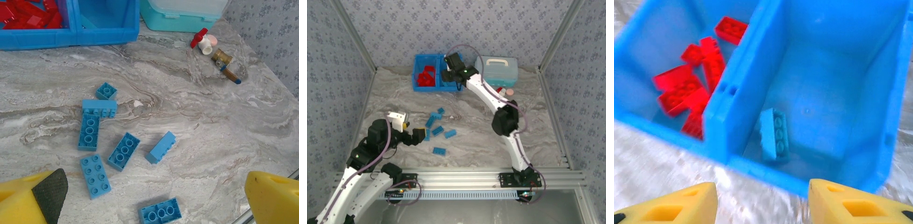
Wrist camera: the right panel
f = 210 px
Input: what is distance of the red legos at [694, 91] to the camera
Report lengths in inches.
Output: about 11.5 inches
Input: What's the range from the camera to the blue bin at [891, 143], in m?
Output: about 0.172 meters
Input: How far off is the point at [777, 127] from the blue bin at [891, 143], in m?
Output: about 0.133 meters
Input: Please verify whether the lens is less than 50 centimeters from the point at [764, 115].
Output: yes
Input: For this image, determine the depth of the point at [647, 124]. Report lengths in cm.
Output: about 25.6 centimeters
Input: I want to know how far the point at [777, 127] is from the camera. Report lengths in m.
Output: about 0.273 meters
